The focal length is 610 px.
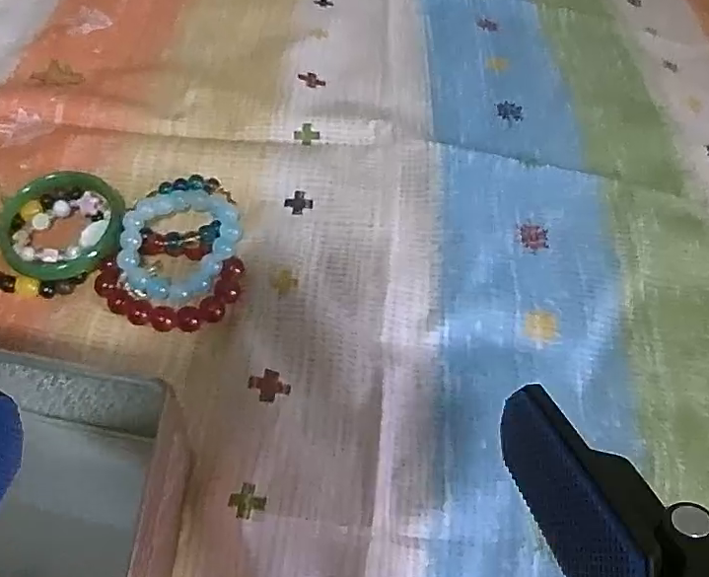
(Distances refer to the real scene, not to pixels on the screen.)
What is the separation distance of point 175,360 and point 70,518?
93mm

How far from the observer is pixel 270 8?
0.451 metres

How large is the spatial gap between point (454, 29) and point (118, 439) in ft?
1.304

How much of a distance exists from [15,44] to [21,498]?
355 mm

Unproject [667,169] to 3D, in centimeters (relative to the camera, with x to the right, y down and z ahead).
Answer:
(23.7, -8.3, 40.6)

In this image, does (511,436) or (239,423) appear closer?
(511,436)

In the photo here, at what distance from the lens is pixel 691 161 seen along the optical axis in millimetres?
416

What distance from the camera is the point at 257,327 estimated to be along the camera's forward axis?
11.76 inches

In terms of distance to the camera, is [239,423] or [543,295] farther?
[543,295]

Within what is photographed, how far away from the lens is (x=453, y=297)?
1.056 ft

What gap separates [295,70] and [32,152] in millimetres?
190

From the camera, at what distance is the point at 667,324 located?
332 millimetres

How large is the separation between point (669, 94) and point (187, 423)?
0.465m

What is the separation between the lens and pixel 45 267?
286mm

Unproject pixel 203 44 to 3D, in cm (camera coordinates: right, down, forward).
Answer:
(-11.0, -18.1, 41.6)

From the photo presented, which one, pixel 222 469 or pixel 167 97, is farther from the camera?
pixel 167 97

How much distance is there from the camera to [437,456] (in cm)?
27.2

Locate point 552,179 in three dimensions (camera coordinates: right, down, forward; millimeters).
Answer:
(130, -68, 376)

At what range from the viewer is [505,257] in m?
0.338

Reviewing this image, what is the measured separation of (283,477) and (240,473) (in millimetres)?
19

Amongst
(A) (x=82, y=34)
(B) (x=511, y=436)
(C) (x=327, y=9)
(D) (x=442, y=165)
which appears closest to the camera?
(B) (x=511, y=436)

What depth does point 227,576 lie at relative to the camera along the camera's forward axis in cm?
22.5

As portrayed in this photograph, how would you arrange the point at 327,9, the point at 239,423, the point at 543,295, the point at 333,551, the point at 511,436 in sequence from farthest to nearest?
the point at 327,9 > the point at 543,295 > the point at 239,423 > the point at 333,551 > the point at 511,436
